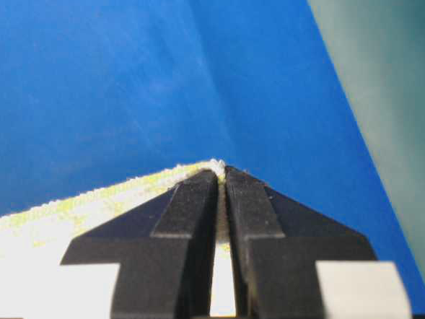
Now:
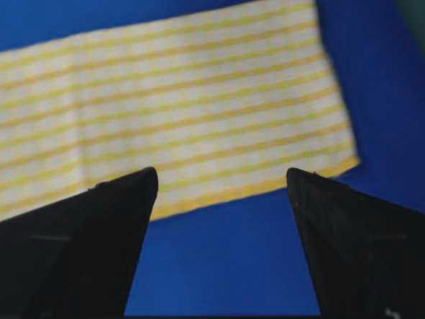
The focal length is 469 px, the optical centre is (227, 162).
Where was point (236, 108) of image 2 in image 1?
hidden
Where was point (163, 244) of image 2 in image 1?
out of view
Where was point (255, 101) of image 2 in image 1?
hidden
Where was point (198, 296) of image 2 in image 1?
out of view
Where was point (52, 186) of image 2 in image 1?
out of view
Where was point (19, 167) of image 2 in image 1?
out of view
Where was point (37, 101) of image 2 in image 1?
out of view
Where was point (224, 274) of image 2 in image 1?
out of view
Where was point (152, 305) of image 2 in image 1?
out of view
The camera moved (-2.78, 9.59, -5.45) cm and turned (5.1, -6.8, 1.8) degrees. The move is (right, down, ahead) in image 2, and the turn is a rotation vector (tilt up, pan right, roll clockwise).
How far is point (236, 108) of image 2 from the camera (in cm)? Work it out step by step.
Same point in image 1: hidden, so can't triangulate
Estimated depth ≈ 30.3 cm
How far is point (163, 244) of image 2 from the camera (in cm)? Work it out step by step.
Same point in image 1: out of view, so can't triangulate
Estimated depth ≈ 27.2 cm
